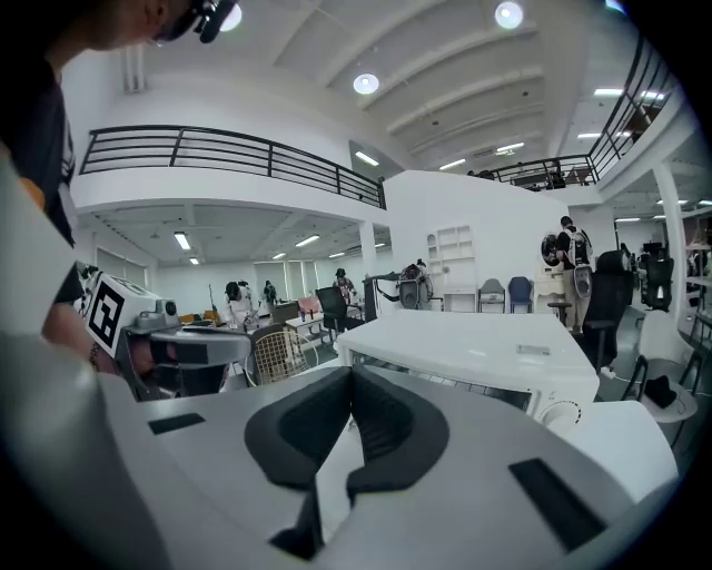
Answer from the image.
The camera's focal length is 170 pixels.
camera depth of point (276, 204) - 225 cm.
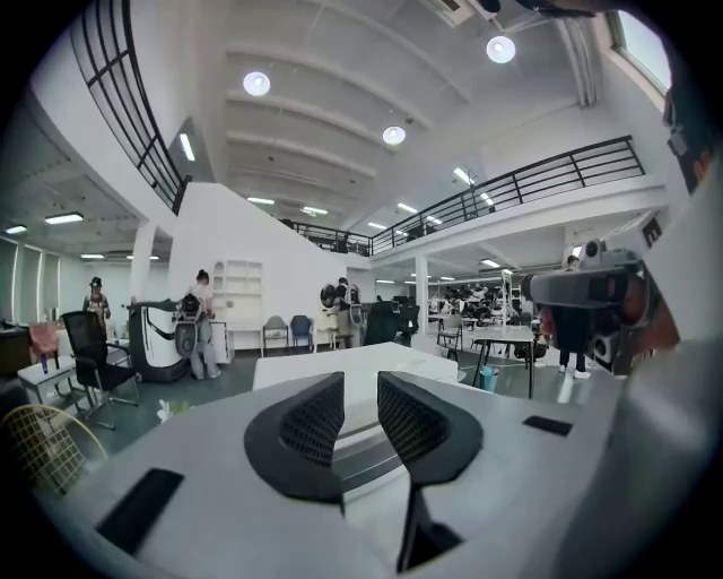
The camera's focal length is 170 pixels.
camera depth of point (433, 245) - 383 cm.
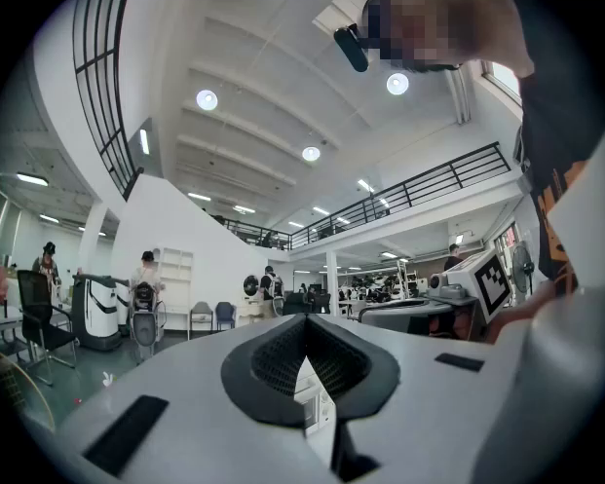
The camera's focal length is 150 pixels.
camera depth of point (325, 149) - 446 cm.
